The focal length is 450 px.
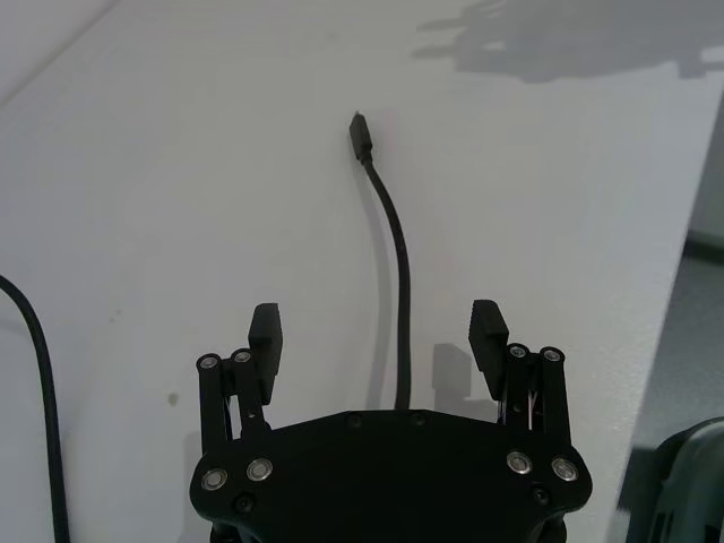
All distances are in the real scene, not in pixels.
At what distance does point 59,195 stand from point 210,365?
9.26 inches

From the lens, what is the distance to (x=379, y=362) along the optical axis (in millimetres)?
186

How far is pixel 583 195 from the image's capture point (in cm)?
20.3

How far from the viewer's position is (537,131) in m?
0.230

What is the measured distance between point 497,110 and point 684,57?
0.100 m

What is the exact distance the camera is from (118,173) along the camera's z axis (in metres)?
0.302

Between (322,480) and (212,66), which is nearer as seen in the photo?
(322,480)

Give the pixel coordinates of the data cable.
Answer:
[397,233]

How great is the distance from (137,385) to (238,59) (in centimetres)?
26.6

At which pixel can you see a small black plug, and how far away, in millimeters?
(359, 130), 249 millimeters

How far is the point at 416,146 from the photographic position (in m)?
0.248

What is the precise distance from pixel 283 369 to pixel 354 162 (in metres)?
0.126

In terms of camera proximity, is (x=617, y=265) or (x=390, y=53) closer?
(x=617, y=265)

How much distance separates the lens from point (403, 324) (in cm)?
19.0

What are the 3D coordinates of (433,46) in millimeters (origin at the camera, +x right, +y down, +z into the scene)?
(49, -151, 295)

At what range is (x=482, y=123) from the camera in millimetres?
243

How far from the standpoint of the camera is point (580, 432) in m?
0.153

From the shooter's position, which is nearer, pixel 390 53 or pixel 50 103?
pixel 390 53

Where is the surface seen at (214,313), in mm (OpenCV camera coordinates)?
(-72, 20, 218)
